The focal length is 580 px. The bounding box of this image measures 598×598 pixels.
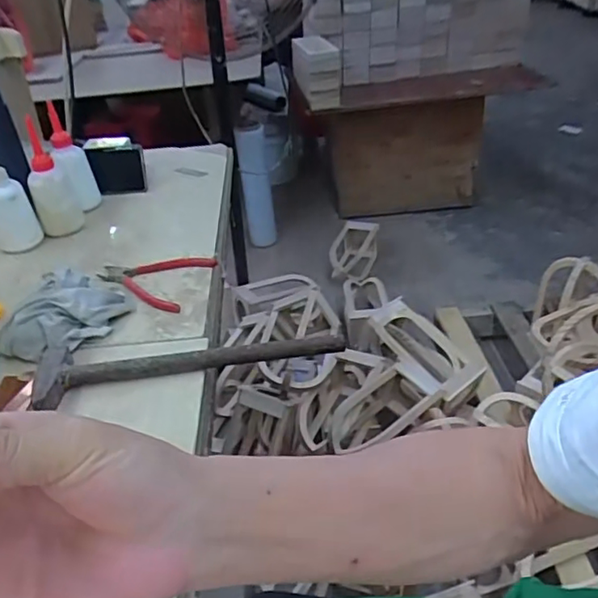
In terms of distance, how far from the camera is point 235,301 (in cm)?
166.5

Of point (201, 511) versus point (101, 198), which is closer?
point (201, 511)

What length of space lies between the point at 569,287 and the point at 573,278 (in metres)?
0.04

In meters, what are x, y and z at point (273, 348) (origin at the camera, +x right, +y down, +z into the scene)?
(-0.026, 0.051, 0.599)

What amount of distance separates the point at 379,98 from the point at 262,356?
1519mm

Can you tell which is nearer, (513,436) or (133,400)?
(513,436)

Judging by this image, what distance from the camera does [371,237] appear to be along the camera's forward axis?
6.845 feet

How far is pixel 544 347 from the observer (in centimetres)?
117.6

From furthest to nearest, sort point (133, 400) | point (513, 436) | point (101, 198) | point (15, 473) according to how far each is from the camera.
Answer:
point (101, 198) > point (133, 400) > point (513, 436) > point (15, 473)

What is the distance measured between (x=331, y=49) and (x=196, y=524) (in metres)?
1.98

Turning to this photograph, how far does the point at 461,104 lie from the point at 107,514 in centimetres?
197.0

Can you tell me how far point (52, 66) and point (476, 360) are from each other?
165.8 cm

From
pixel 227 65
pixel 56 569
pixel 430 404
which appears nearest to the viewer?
pixel 56 569

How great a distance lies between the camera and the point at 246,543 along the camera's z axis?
23.8cm

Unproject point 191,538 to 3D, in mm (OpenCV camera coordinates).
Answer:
(-41, 92, 223)

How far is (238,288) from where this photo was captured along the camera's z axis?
1.67m

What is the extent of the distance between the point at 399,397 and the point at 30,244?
82.1cm

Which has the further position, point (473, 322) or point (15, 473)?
point (473, 322)

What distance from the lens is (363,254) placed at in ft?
6.70

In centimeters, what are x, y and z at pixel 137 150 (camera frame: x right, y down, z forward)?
(-27.8, -25.6, 99.9)

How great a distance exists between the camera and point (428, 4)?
72.30 inches

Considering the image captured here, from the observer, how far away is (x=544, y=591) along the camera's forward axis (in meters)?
0.44

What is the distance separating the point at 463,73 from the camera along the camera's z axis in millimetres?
1855
